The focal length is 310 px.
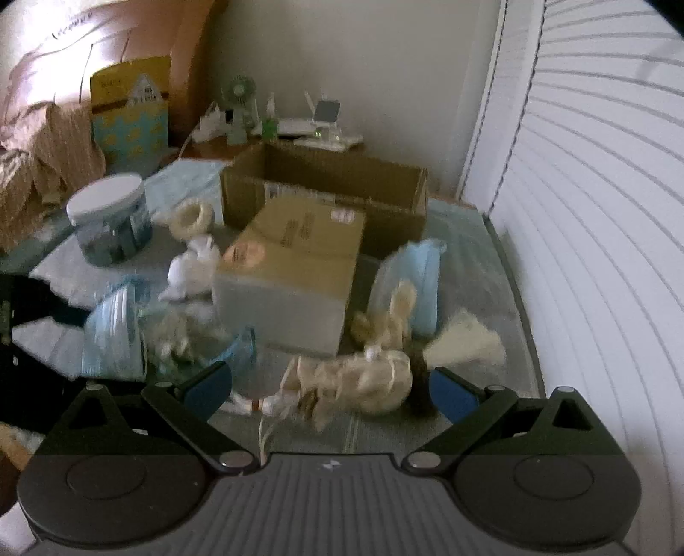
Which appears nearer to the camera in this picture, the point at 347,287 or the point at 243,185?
the point at 347,287

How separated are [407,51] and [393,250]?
0.795m

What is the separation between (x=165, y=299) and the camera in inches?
10.16

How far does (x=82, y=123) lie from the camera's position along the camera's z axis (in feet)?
1.880

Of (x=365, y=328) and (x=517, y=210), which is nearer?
(x=365, y=328)

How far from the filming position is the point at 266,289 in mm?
201

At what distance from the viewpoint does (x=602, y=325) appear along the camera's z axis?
0.172 m

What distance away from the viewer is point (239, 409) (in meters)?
0.190

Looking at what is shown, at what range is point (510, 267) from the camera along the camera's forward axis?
0.370 meters

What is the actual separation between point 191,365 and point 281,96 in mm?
976

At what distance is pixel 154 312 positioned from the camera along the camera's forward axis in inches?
8.44

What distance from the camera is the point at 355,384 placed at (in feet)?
0.550

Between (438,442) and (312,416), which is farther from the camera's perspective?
(312,416)

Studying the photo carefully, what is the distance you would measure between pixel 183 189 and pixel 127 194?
0.174 meters

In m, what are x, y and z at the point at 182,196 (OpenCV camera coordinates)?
(-0.216, -0.143, 0.414)

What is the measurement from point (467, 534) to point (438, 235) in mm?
379

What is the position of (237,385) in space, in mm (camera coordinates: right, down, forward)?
(-63, 62, 204)
